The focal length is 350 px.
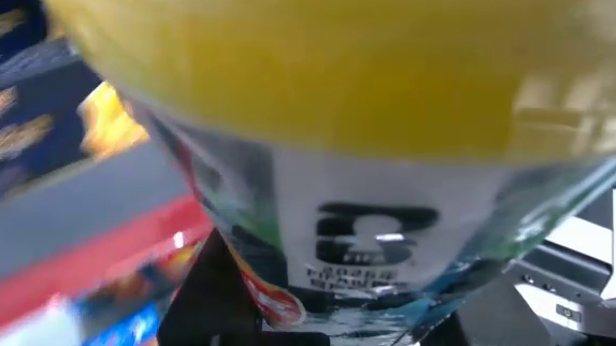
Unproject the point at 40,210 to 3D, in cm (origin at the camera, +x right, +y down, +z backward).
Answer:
(-23.4, 3.2, -30.6)

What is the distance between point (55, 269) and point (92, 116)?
0.14 m

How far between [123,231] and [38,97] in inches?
5.04

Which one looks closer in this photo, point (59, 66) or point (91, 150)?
point (59, 66)

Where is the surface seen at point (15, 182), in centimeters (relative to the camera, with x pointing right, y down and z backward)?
(-26.8, 0.8, -32.1)

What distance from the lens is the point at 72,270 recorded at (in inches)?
11.44

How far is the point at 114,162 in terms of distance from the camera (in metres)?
0.34

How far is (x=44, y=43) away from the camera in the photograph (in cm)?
26.8

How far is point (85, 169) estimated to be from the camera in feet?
1.09

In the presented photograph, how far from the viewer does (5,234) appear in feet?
0.95

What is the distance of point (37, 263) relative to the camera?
0.28 meters

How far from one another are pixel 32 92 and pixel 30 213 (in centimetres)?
10.4

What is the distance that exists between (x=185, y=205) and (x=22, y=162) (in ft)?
0.49

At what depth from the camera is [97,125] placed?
1.091ft

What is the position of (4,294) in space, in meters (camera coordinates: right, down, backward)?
(-0.245, 0.099, -0.281)

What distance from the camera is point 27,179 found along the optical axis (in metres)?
0.32

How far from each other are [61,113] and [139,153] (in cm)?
7.1

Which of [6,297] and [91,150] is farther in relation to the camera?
[91,150]

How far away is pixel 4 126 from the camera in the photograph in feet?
0.94
